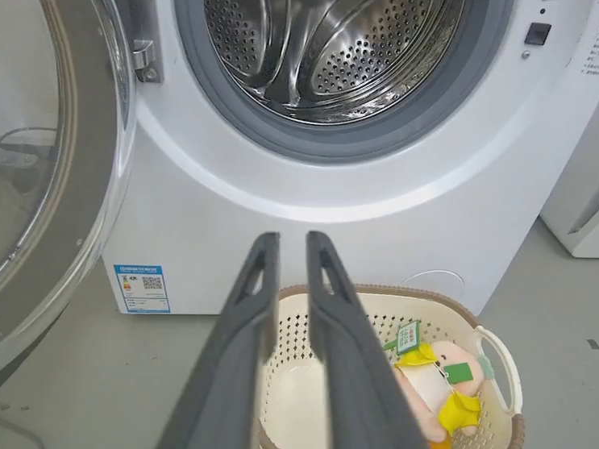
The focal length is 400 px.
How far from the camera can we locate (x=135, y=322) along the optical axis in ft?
2.192

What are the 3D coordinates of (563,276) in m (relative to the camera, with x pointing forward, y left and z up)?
(0.828, -0.555, -0.111)

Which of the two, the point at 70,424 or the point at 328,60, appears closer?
the point at 70,424

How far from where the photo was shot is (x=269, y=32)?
0.746 metres

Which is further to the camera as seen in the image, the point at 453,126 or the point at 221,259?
the point at 221,259

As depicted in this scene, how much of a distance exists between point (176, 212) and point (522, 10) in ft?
1.500

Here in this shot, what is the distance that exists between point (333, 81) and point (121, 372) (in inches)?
25.56

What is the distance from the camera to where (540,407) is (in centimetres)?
59.6

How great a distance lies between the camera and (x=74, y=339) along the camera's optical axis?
0.636 metres

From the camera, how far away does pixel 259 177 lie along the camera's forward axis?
0.508 metres

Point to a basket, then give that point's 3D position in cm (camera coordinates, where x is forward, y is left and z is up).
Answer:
(401,292), at (55.8, -14.1, -9.5)

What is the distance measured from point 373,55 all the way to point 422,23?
0.103 metres

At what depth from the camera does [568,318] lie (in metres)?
0.741

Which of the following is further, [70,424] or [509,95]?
[70,424]

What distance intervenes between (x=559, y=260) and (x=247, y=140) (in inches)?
30.33

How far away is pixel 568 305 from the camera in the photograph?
2.518ft

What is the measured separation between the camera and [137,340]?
2.104 ft

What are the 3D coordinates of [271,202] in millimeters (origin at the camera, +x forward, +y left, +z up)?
(528, 40, 29)

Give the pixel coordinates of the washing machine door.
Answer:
(89, 183)
